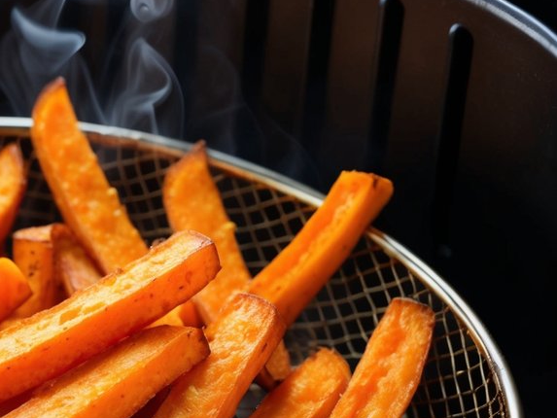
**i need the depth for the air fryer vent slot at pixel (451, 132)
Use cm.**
~54.4 cm.

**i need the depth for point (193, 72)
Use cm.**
~58.7 cm.

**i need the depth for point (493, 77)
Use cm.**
~52.5 cm.

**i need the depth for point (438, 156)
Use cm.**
~54.6 cm.

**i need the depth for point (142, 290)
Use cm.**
~46.4 cm.

